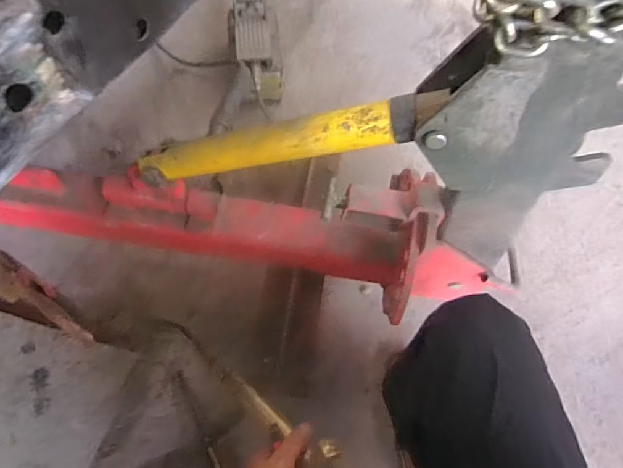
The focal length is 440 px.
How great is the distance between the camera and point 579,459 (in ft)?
1.518

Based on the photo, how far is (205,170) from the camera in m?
0.647

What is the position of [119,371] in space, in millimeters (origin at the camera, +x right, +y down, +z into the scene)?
(-366, 263, 833)

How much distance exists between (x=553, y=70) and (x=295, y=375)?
0.603m

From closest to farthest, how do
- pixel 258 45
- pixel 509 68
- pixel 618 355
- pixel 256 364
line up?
pixel 509 68
pixel 256 364
pixel 618 355
pixel 258 45

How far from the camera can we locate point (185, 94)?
3.961 ft

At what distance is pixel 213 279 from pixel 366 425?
42.9 centimetres

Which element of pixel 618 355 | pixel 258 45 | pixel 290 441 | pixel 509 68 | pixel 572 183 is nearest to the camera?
pixel 509 68

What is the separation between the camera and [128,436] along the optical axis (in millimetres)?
798

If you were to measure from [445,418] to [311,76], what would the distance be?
103.6 cm

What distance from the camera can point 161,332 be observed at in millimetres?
887

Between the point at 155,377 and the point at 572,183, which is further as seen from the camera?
the point at 155,377

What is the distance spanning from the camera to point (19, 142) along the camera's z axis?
351 mm

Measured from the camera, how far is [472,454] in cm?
46.6

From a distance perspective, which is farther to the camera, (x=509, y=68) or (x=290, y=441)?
(x=290, y=441)

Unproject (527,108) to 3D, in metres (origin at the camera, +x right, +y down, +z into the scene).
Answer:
(0.230, -0.134, 0.472)

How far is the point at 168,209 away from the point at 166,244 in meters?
0.089

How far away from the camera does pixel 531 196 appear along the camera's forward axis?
60.6 cm

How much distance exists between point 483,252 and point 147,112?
904mm

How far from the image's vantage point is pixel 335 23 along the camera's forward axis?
1.362 m

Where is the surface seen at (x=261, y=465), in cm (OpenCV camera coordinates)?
(-5.2, 24.3, 46.1)

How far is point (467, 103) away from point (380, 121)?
107mm

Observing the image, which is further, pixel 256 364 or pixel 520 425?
pixel 256 364
